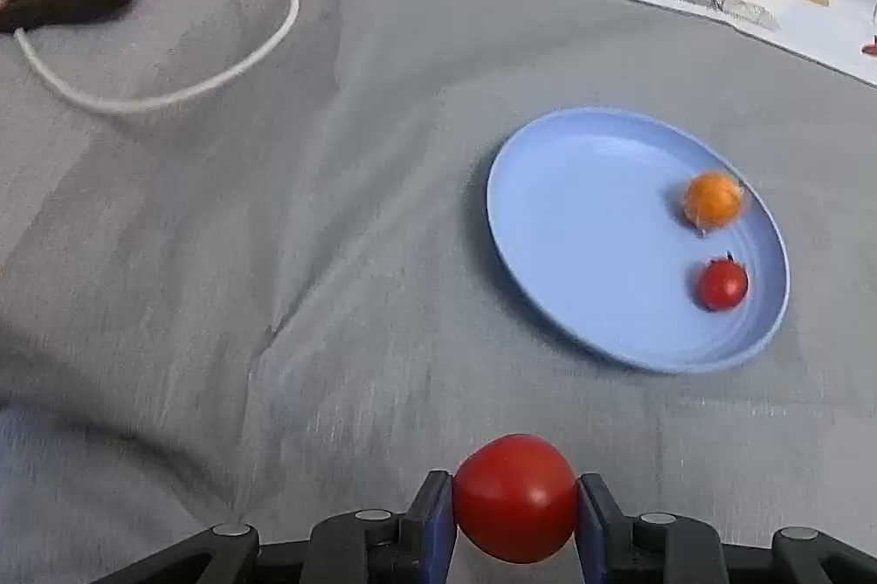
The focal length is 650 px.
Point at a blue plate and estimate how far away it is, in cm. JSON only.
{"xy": [588, 226], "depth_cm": 39.3}
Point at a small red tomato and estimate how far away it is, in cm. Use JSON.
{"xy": [723, 281], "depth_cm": 37.5}
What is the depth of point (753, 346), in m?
0.355
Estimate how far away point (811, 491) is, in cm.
33.7
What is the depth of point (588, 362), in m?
0.348
